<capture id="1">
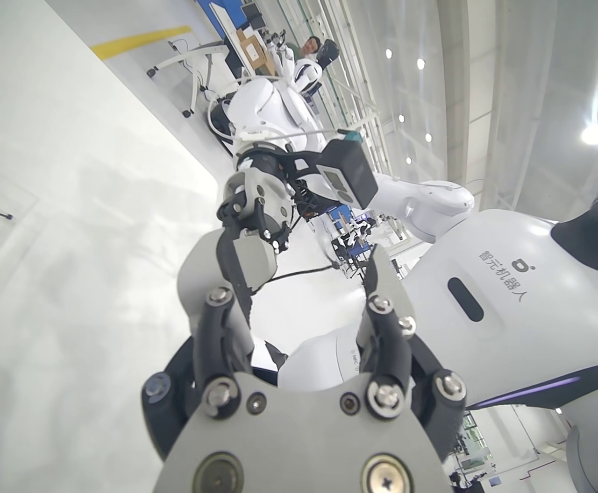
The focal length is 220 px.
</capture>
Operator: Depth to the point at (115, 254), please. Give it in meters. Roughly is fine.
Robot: About 0.3 m from the camera.
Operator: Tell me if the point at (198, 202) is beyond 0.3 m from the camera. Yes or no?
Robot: Yes
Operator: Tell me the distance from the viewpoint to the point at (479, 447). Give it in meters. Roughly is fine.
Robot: Its depth is about 3.9 m.
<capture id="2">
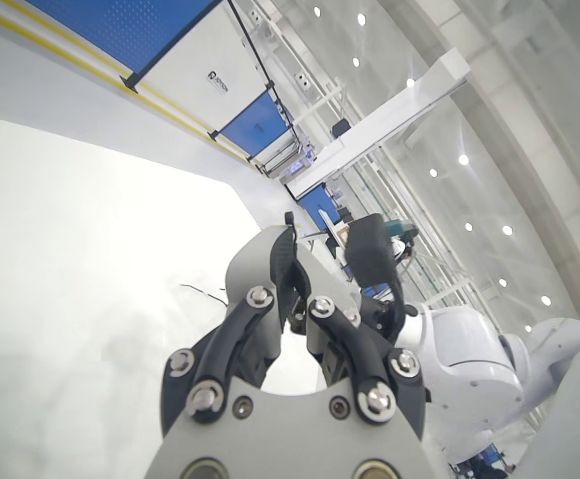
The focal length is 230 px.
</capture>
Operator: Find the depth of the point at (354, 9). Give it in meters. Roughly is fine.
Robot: The camera is 3.9 m from the point at (354, 9).
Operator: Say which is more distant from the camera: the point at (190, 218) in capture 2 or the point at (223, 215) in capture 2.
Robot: That would be the point at (223, 215) in capture 2.
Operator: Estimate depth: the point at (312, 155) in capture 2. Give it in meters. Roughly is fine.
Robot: Looks like 5.3 m.
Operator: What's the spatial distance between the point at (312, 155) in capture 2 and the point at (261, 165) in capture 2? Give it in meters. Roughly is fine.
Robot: 1.3 m
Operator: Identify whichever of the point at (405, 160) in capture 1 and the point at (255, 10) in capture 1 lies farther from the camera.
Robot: Farther: the point at (405, 160) in capture 1
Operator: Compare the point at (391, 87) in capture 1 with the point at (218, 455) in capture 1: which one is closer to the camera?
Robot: Pretty sure it's the point at (218, 455) in capture 1.
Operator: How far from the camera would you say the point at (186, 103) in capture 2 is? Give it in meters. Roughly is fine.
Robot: Estimated at 2.6 m.
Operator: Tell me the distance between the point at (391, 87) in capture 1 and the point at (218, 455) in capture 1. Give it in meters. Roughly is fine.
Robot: Just about 6.3 m.
